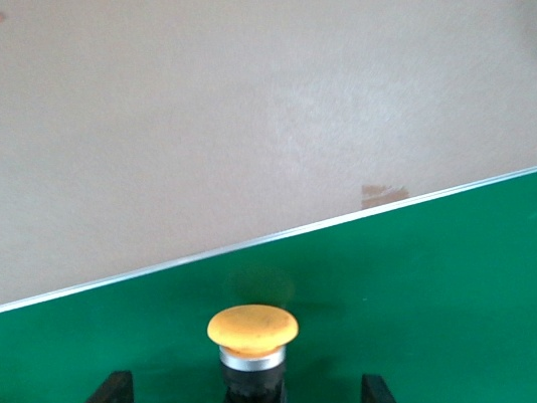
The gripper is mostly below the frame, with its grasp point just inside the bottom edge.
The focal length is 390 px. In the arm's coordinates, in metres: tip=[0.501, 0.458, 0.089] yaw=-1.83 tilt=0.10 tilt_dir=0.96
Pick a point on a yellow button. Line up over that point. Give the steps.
Yellow button: at (253, 333)
Spot straight below the gripper: (250, 384)
Error right in the image: about 0.002 m
Error up in the image: about 0.022 m
Image right, in the arm's axes = (cos(yaw), sin(yaw)) = (cos(-1.83), sin(-1.83)) = (-0.256, -0.967)
Image up, in the arm's axes = (-sin(yaw), cos(yaw)) = (0.967, -0.256)
Move = error right * image right + error up * image up = 0.002 * (-0.256, -0.967) + 0.022 * (0.967, -0.256) = (0.021, -0.008) m
New position = tip + move = (0.501, 0.458) + (0.021, -0.008) = (0.522, 0.450) m
Distance to move = sqrt(0.021^2 + (-0.008)^2) = 0.022 m
Lined up before moving (within 0.02 m)? 0.022 >= 0.02, so no
